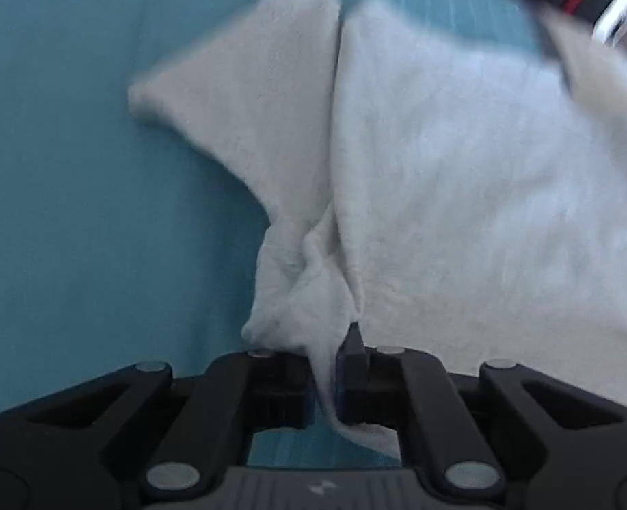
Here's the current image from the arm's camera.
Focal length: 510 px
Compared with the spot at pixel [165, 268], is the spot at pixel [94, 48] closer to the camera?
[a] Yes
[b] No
[b]
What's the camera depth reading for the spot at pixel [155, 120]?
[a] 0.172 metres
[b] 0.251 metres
[b]
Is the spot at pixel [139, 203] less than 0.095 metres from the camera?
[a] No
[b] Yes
[a]
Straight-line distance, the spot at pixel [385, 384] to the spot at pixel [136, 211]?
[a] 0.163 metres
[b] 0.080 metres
[a]
